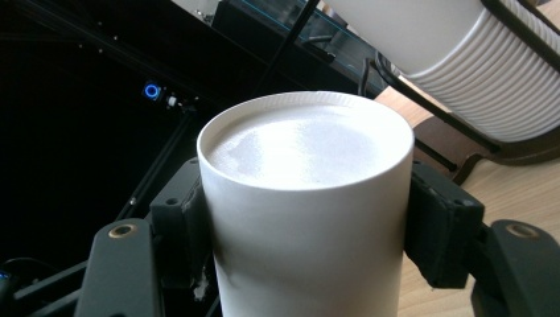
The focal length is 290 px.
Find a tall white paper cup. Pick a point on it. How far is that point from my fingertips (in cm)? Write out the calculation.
Where the fingertips would meet: pixel (301, 175), depth ≈ 11.2 cm
Tall white paper cup: pixel (305, 156), depth ≈ 7.4 cm
Forward = object depth − fingertip depth = 7.4 − 11.2 = -3.8 cm
Right of the fingertips ≈ -0.2 cm
Down from the fingertips ≈ -0.7 cm
Straight-line distance = √(forward² + right² + down²) = √((-3.8)² + (-0.2)² + (-0.7)²) = 3.9 cm
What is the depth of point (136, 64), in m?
1.250
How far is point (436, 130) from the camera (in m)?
0.307
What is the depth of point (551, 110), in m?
0.192
